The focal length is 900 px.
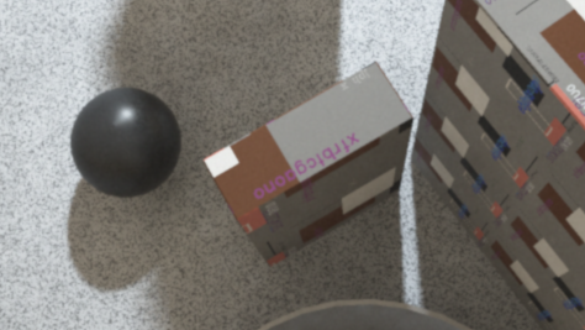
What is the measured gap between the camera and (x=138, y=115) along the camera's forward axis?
55.1 centimetres

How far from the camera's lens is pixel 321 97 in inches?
17.33

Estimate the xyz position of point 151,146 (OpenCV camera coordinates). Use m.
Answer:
(-0.087, -0.011, 0.552)

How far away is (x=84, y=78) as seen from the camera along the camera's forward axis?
632 mm

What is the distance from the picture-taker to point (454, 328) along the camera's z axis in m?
0.53

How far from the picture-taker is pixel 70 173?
616 mm

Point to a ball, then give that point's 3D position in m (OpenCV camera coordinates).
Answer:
[126,142], at (-0.101, -0.013, 0.546)

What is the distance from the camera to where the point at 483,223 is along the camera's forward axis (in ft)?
1.75

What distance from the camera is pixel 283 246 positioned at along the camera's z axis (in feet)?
1.81

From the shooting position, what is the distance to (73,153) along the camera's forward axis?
0.56m
